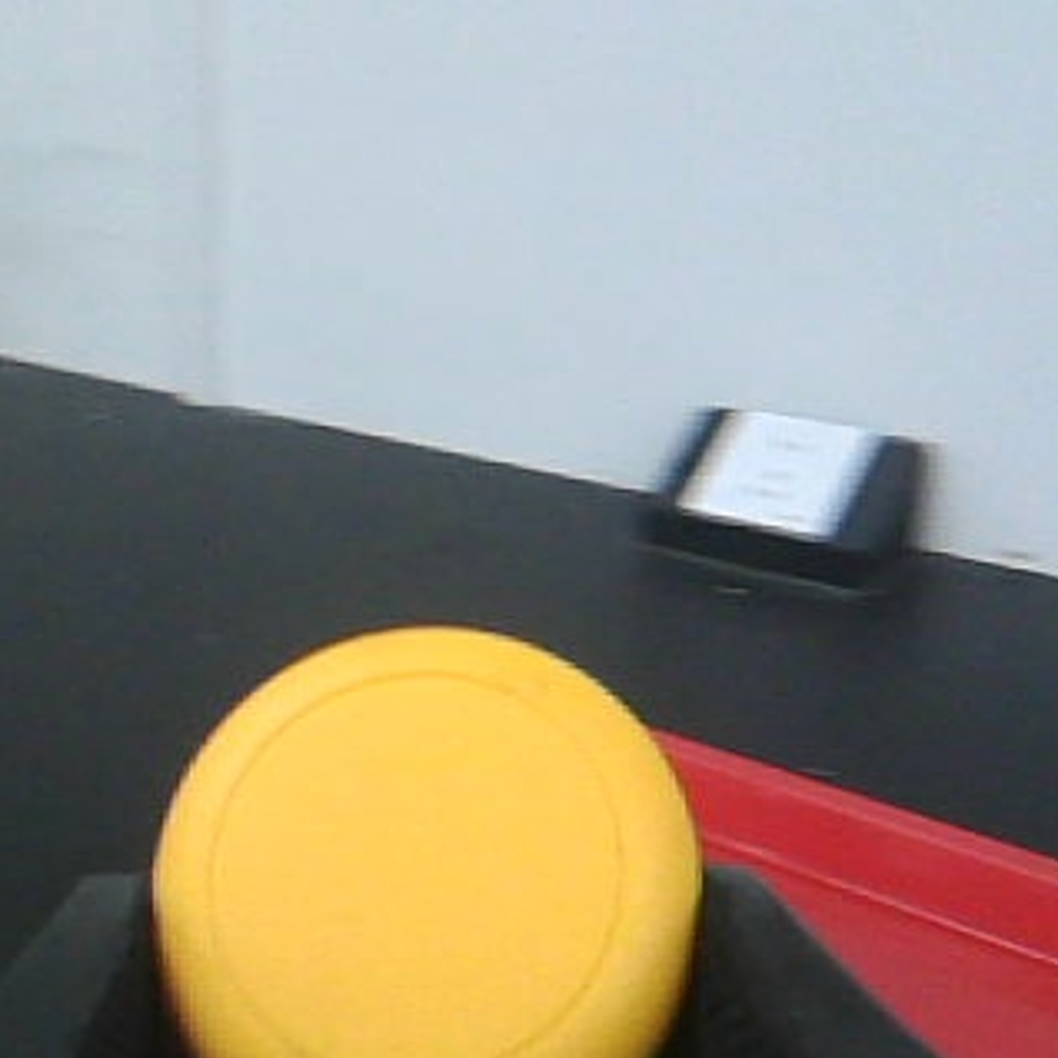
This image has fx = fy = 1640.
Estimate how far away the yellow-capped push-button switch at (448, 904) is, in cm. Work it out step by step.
Actual size ≈ 3.6 cm
Opposite edges: (158, 904), (693, 904)
Size in the image = 693 − 158 = 535 px
Distance from the camera = focal length × actual size ÷ size in the image = 1640 × 3.6 ÷ 535 = 11.0 cm
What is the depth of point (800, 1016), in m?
0.095
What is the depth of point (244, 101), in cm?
120.7
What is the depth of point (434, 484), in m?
1.129
